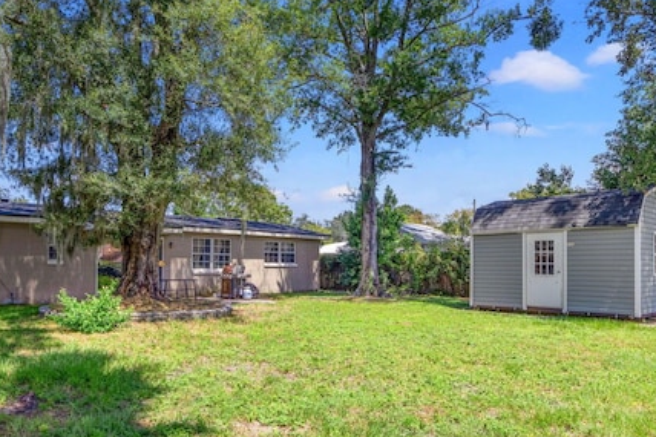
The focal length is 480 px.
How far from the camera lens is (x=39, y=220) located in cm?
1132

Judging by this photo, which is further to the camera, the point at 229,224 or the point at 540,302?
the point at 229,224

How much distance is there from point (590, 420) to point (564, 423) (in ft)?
0.84

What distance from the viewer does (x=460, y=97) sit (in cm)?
1687

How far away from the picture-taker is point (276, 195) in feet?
36.4

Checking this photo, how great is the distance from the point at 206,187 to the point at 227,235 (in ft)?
23.1

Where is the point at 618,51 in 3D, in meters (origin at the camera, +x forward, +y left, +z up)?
(14.79, -7.99, 4.58)

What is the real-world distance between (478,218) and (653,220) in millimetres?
3840

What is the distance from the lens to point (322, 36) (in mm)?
16554

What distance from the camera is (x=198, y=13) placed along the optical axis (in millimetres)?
8700

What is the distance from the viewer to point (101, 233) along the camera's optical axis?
32.3 feet

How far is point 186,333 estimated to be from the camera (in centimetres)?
785

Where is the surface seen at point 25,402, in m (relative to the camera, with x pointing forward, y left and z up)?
(4.06, 2.77, -1.68)

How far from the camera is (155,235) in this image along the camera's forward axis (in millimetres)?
10570

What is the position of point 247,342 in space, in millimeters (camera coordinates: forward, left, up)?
(7282, 1259, -1929)

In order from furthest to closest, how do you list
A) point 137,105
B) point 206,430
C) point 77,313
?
point 137,105, point 77,313, point 206,430

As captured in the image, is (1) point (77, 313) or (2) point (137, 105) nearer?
(1) point (77, 313)

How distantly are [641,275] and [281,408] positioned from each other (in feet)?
33.2

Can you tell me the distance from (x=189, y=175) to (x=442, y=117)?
35.1ft

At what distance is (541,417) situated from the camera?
4.09 metres

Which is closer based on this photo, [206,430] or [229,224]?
[206,430]

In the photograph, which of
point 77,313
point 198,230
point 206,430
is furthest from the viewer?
point 198,230

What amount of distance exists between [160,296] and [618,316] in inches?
408
